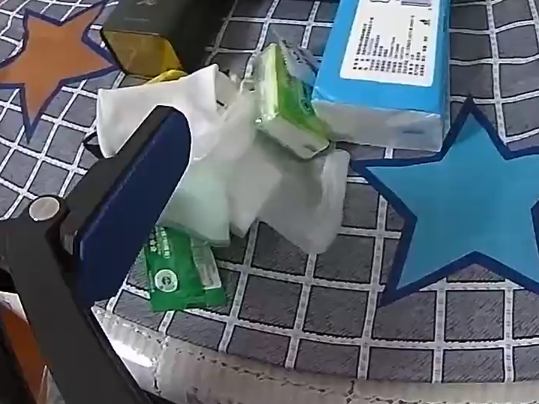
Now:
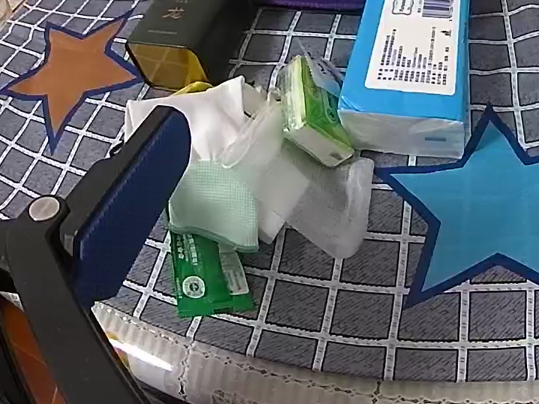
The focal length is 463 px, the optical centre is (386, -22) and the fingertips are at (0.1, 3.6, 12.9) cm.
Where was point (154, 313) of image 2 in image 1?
[127, 307]
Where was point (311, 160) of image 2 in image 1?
[285, 152]
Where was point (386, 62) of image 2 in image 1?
[362, 52]
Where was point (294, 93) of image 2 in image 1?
[267, 83]
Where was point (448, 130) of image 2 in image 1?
[426, 122]
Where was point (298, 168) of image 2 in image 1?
[271, 160]
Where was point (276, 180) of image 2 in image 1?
[248, 172]
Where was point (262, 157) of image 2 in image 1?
[234, 148]
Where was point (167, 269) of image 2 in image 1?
[140, 262]
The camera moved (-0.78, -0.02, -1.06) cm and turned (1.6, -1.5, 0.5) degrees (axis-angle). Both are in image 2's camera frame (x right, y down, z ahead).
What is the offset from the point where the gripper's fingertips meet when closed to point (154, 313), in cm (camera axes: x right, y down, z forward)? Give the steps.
Same point in image 1: (127, 307)
Lens distortion: too large to triangulate
Depth by eye ≈ 22.4 cm
Right of the camera ≈ -15.9 cm
Down from the camera ≈ 22.8 cm
From the fingertips = (right, down, depth) − fingertips = (-15.9, 22.8, 22.4) − (0.1, 3.6, 12.9) = (-16.0, 19.2, 9.5) cm
Between the fingers? no
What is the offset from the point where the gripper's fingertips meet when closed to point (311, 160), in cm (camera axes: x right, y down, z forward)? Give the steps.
Same point in image 1: (285, 152)
Lens distortion: too large to triangulate
Depth by eye ≈ 31.0 cm
Right of the camera ≈ -5.3 cm
Down from the camera ≈ 13.0 cm
From the fingertips = (right, down, depth) − fingertips = (-5.3, 13.0, 31.0) − (0.1, 3.6, 12.9) = (-5.4, 9.4, 18.1) cm
Between the fingers? no
